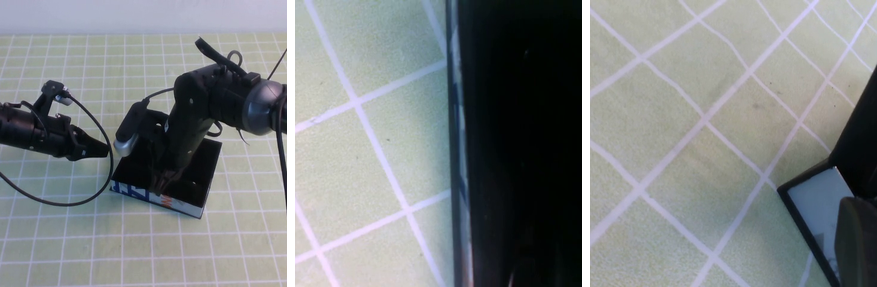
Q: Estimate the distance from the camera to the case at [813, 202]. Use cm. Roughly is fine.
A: 16
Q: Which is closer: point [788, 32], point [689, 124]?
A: point [689, 124]
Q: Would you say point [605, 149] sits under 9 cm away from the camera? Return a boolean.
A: False
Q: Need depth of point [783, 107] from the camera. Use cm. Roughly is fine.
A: 20
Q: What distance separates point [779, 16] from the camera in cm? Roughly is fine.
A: 23
